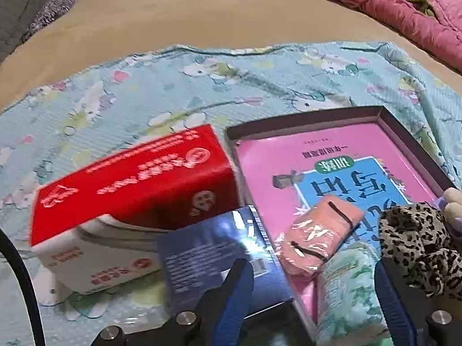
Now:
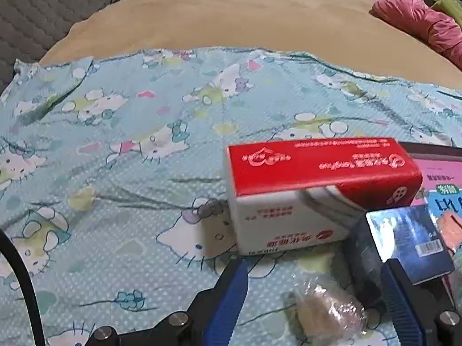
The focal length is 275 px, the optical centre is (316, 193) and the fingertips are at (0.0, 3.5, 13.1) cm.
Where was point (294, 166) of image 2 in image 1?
[81, 198]
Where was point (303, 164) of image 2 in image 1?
[89, 193]
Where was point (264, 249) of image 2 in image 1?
[95, 287]
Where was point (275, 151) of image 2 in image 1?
[67, 184]
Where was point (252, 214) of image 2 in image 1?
[51, 260]
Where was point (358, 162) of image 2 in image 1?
[142, 173]
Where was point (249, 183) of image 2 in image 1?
[41, 229]
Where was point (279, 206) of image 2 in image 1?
[66, 249]
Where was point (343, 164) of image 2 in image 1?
[125, 181]
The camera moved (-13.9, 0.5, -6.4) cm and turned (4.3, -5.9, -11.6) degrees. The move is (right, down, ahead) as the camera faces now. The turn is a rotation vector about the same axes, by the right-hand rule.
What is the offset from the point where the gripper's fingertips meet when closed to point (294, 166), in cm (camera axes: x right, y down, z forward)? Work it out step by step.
Same point in image 1: (81, 198)
Lens distortion: too large to triangulate
Depth by eye: about 22.6 cm
Right of the camera = (x - centre x) * depth / focal length = (294 - 316) * 22.6 / 275 = -1.8 cm
Down from the camera = (y - centre y) * depth / focal length = (166 - 193) * 22.6 / 275 = -2.2 cm
Offset = (right, down, depth) - fingertips = (-1.8, -2.2, 22.6) - (0.0, 3.5, 13.1) = (-1.8, -5.7, 9.5) cm
Between the fingers? no
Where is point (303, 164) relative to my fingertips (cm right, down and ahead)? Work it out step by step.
Same point in image 1: (89, 193)
Lens distortion: too large to triangulate
Depth by eye: about 23.0 cm
Right of the camera = (x - centre x) * depth / focal length = (303 - 316) * 23.0 / 275 = -1.1 cm
Down from the camera = (y - centre y) * depth / focal length = (164 - 193) * 23.0 / 275 = -2.4 cm
Offset = (right, down, depth) - fingertips = (-1.1, -2.4, 23.0) - (0.0, 3.5, 13.1) = (-1.1, -5.9, 9.9) cm
Between the fingers? no
